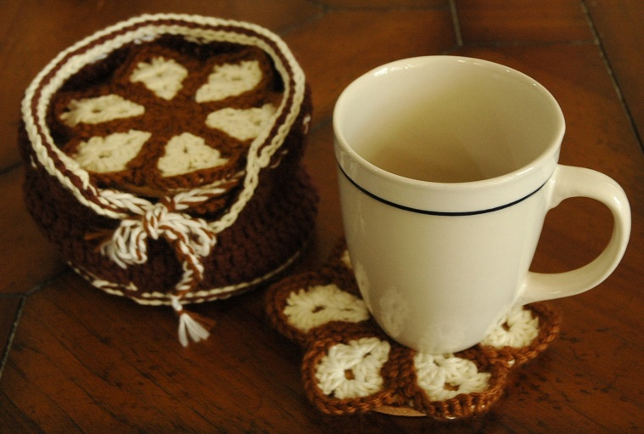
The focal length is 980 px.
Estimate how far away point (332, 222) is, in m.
0.475
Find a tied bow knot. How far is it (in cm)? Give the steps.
Position in the image: (182, 245)
Endpoints: (142, 208), (208, 335)
Size in the image = √((208 − 142)² + (335 − 208)²) = 143 px
Real size ≈ 6.1 cm
Distance from the camera = focal length × real size ÷ size in the image = 980 × 6.1 ÷ 143 = 41.8 cm
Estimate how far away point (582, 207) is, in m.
0.461
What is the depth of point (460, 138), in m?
0.418
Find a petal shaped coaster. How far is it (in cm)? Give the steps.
Position in the image: (386, 363)
Endpoints: (274, 324), (534, 357)
Size in the image = √((534 − 274)² + (357 − 324)²) = 262 px
Real size ≈ 10.7 cm
Distance from the camera = focal length × real size ÷ size in the image = 980 × 10.7 ÷ 262 = 40.0 cm
